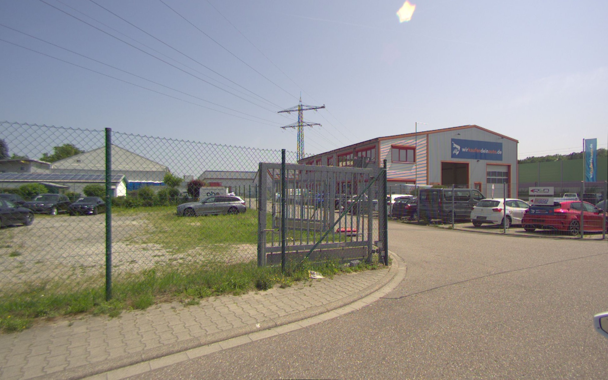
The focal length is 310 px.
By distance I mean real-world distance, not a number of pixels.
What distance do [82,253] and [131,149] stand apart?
6357cm

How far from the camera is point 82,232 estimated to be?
41.6 feet

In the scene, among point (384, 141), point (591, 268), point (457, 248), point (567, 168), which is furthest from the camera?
point (567, 168)

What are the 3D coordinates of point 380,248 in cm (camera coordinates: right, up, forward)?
(156, -114, 658)

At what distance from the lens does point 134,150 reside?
2523 inches

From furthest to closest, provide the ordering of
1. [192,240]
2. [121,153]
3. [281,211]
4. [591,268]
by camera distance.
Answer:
[121,153] > [192,240] > [591,268] > [281,211]

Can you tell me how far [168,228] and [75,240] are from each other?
11.5 feet

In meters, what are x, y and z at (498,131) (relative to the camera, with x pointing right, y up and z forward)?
(22.92, 6.97, 37.10)

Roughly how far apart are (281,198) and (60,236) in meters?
11.4

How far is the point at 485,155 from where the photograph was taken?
36.2 m

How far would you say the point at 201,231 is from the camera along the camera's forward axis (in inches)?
511

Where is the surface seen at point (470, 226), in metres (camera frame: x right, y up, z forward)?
(7.78, -1.55, 14.80)

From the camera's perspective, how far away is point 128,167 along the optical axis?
209 ft

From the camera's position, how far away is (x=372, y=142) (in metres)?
31.1

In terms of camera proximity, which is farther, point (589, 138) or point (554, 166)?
point (554, 166)

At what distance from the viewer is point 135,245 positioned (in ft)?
32.9

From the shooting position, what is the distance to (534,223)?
13.0 meters

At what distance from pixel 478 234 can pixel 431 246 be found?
4.07 m

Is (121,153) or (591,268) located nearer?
(591,268)

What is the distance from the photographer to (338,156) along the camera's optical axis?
3913 cm

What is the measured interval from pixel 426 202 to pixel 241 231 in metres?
11.0

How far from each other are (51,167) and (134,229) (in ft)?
201

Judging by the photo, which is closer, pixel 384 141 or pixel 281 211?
pixel 281 211
